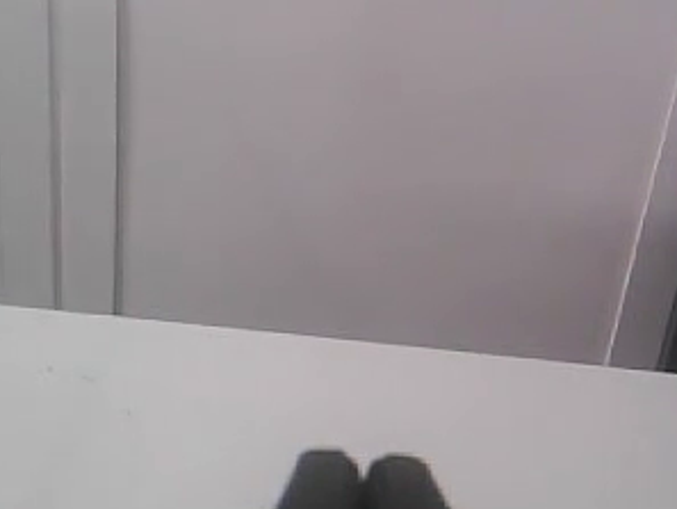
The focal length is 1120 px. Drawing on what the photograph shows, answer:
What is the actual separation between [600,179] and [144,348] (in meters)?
0.615

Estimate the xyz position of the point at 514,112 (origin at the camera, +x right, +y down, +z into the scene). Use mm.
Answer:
(180, -145, 1145)

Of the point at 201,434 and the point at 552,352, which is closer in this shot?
the point at 201,434

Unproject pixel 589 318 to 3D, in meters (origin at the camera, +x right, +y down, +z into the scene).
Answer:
(0.280, 0.071, 1.249)

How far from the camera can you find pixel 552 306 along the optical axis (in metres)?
1.244

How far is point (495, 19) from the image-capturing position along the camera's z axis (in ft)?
3.618

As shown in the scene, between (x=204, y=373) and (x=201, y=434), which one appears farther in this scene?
(x=204, y=373)

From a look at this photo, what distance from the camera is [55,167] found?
1206 mm

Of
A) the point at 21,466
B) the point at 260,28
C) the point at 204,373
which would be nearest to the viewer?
the point at 21,466

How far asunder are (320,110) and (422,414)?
0.538m

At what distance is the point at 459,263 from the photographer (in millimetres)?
1227

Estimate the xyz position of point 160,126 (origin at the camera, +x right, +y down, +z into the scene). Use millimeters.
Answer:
(-186, -134, 1178)

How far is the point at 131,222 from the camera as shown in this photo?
123.1 centimetres

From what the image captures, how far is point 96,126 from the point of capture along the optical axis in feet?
3.877

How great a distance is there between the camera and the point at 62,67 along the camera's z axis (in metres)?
1.155

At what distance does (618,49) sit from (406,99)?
21.6 cm

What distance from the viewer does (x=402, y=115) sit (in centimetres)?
115.3

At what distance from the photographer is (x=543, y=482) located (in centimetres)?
63.4

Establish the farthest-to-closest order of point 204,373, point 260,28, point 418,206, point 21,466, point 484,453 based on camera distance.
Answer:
point 418,206 → point 260,28 → point 204,373 → point 484,453 → point 21,466

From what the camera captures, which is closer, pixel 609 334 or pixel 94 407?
pixel 94 407

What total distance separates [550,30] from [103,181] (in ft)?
1.620

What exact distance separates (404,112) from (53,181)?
384mm

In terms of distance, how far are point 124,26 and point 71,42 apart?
57mm
